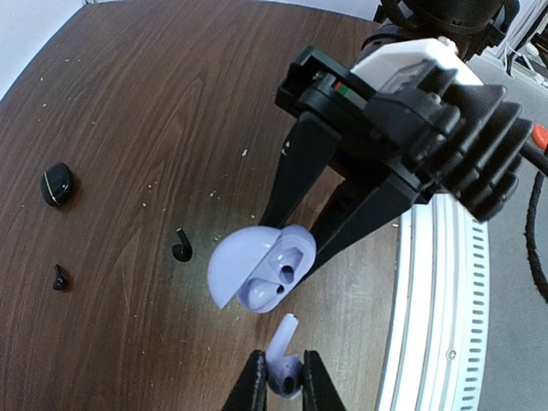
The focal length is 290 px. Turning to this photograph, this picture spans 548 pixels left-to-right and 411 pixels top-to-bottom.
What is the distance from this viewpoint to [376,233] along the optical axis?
29.2cm

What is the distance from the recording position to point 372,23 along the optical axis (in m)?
0.447

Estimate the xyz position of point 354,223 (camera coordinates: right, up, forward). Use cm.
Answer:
(3.4, -0.4, 13.1)

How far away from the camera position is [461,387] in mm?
231

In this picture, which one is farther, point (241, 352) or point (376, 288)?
point (376, 288)

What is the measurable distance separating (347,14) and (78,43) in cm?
52.4

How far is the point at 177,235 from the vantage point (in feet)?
0.912

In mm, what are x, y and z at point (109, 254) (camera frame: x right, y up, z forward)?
(-181, -43, 265)

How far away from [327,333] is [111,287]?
0.219 metres

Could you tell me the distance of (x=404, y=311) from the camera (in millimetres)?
263

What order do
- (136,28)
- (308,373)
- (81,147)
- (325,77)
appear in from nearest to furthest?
(308,373), (325,77), (81,147), (136,28)

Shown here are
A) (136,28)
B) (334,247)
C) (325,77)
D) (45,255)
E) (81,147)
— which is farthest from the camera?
(136,28)

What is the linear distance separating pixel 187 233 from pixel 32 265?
0.672 ft

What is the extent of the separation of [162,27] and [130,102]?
18.8 centimetres

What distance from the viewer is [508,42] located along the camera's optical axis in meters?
0.420

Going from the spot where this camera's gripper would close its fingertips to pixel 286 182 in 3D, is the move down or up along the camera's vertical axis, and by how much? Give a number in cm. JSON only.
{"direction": "up", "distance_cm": 6.7}

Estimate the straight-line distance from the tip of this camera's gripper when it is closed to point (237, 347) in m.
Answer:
0.170

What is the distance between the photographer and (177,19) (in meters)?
0.419

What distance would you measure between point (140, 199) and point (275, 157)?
6.15 inches

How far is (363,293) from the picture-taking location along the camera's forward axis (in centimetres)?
26.9

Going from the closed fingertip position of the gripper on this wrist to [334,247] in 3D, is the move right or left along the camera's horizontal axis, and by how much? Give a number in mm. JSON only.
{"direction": "right", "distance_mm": 24}

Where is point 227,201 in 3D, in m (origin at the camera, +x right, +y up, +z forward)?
(-0.056, 0.013, 0.295)

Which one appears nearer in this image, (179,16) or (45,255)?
(45,255)

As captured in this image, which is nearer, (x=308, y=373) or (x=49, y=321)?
(x=308, y=373)

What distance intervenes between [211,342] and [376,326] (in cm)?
15.7

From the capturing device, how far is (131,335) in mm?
238

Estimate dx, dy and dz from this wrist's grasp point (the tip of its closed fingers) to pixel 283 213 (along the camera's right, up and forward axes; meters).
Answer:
(0.000, 0.053, 0.038)
